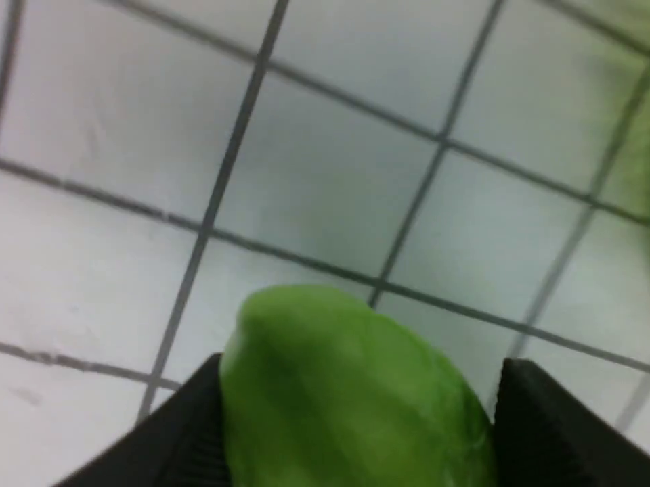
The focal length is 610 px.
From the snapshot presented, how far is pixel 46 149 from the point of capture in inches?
5.02

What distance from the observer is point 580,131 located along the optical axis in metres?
0.152

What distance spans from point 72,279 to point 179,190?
3.0 cm

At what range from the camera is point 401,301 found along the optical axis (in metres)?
0.155

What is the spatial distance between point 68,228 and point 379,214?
0.226ft

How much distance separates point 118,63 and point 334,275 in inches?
2.60

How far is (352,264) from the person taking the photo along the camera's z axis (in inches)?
5.88

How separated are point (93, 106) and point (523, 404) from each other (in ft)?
0.326

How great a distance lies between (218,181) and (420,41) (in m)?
0.055

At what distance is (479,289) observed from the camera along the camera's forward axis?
159mm

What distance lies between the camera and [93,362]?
144 millimetres

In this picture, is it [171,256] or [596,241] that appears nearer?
[171,256]

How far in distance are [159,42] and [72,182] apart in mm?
34

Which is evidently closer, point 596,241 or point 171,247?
point 171,247

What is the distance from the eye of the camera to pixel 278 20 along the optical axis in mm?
129

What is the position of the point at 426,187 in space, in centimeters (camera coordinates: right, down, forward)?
(2.5, -1.4, 14.7)

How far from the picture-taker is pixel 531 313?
0.541ft

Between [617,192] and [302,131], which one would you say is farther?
[617,192]

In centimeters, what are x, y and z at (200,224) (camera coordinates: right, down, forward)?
(-2.8, -0.4, 13.9)

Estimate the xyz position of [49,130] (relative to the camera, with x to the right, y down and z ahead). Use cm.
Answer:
(-5.5, -2.3, 12.6)

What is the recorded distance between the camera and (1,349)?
5.45 inches
